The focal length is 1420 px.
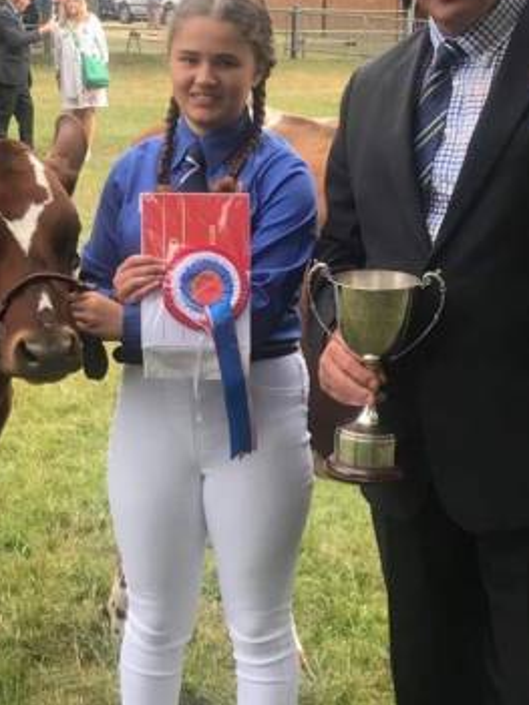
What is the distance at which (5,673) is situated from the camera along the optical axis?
4.66 metres

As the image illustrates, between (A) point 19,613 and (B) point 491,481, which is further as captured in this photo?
(A) point 19,613

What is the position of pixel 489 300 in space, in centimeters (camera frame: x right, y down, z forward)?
(43, -10, 271)

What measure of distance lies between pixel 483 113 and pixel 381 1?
50.8 metres

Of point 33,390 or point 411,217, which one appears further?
point 33,390

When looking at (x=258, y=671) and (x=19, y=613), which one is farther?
(x=19, y=613)

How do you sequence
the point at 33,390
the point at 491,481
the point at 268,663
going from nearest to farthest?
the point at 491,481 → the point at 268,663 → the point at 33,390

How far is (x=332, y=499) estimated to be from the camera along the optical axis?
21.3 ft

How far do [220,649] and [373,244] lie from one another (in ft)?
8.11

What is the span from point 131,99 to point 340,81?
4.99 m

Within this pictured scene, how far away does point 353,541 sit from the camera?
5937 millimetres

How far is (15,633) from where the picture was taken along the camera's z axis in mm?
4994

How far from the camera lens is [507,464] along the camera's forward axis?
2769mm

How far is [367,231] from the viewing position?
2979 millimetres

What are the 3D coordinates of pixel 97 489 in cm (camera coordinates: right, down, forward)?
(-76, 63, 644)

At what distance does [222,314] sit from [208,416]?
33 centimetres

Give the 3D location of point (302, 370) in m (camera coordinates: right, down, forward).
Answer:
(0.09, 0.04, 3.32)

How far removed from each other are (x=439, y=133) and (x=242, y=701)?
145cm

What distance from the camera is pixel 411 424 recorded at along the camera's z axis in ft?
9.66

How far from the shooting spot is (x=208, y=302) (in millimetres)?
2969

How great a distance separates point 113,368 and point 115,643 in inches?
143

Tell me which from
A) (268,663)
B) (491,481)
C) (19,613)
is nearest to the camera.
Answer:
(491,481)

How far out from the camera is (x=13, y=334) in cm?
308
